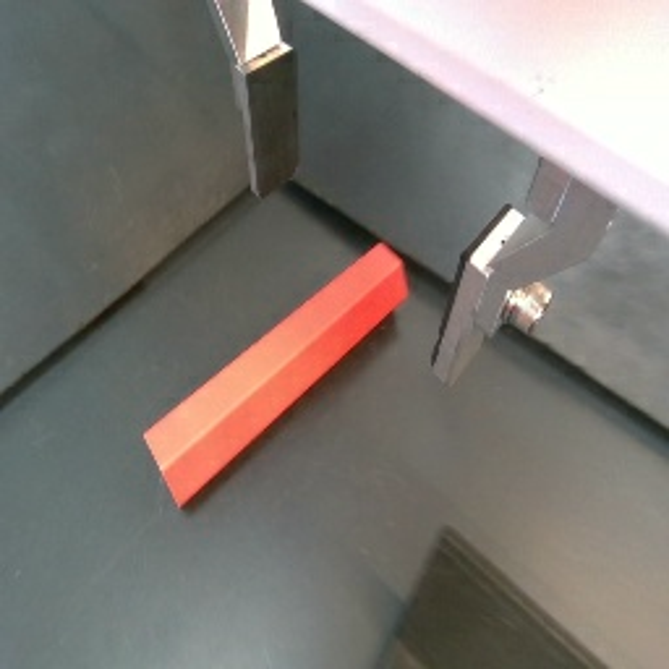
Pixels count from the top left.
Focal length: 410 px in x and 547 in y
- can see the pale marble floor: 0
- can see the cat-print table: 0
- measured depth of the point at (x=309, y=482): 20.1 centimetres
- depth at the point at (x=77, y=35): 23.5 centimetres
